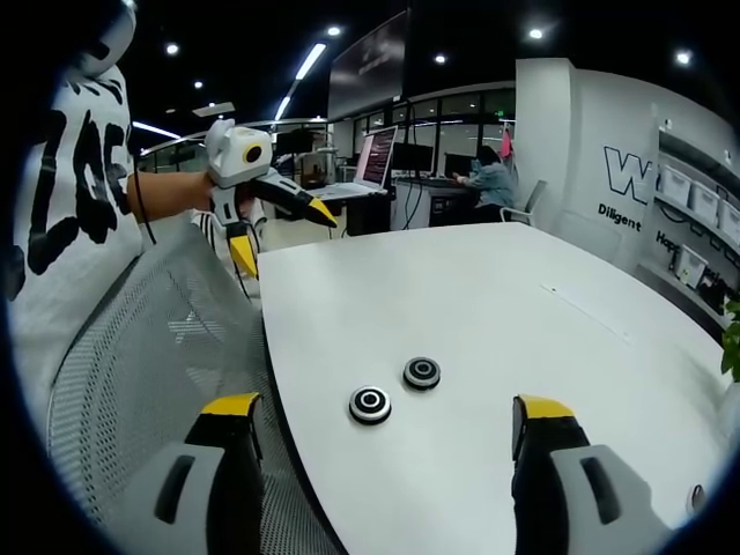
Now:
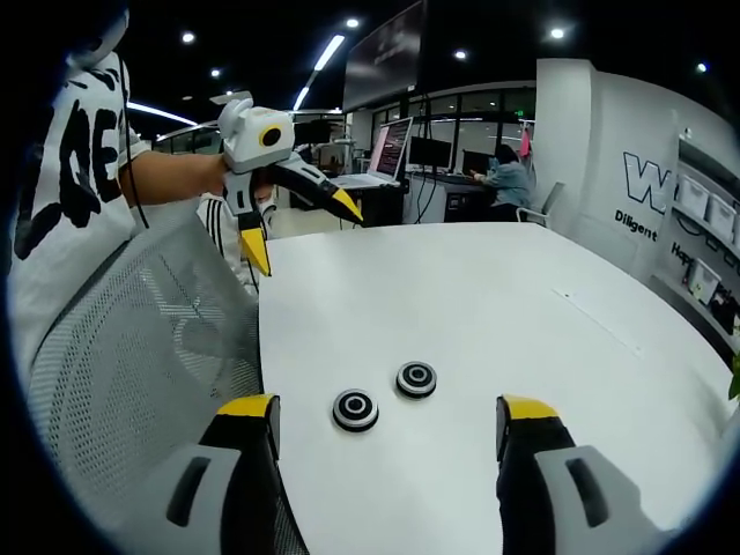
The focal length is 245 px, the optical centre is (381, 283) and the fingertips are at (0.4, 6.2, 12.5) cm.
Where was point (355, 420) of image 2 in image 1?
[370, 413]
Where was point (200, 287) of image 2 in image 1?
[207, 302]
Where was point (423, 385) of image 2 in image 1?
[429, 378]
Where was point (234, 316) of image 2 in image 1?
[241, 328]
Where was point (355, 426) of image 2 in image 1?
[371, 419]
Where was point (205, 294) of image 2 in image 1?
[213, 308]
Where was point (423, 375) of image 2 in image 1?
[428, 368]
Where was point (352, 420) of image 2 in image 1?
[367, 413]
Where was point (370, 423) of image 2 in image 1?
[384, 416]
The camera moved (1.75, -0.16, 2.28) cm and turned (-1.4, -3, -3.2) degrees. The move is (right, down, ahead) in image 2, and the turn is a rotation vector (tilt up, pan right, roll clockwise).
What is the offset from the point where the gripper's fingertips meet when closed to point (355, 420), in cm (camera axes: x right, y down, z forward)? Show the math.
In image 1: (370, 413)
Lens distortion: too large to triangulate
Depth ≈ 19.4 cm
Right of the camera ≈ -2.4 cm
Down from the camera ≈ 12.3 cm
Offset = (right, down, depth) − fingertips = (-2.4, 12.3, 19.4) − (0.4, 6.2, 12.5) = (-2.8, 6.1, 6.9) cm
Would closing now pinch that exact spot? no
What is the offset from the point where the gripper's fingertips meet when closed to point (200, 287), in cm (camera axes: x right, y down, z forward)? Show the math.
In image 1: (207, 302)
Lens distortion: too large to triangulate
Depth ≈ 23.7 cm
Right of the camera ≈ -21.9 cm
Down from the camera ≈ 0.5 cm
Offset = (right, down, depth) − fingertips = (-21.9, 0.5, 23.7) − (0.4, 6.2, 12.5) = (-22.3, -5.7, 11.2) cm
Would closing now pinch that exact spot? no
